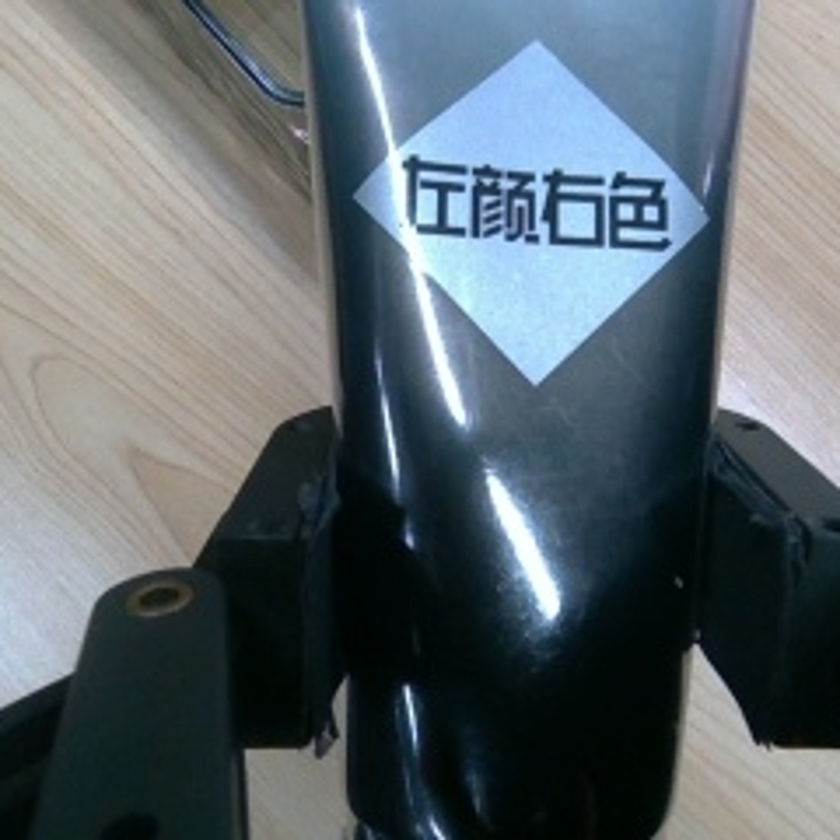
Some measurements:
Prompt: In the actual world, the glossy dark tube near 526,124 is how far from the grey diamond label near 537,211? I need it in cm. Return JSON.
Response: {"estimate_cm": 0.8}

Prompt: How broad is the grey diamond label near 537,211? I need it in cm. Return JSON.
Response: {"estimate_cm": 2.5}

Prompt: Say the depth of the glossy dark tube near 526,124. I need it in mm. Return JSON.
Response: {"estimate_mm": 72}

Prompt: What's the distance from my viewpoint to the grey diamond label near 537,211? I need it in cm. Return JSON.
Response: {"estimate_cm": 7.2}

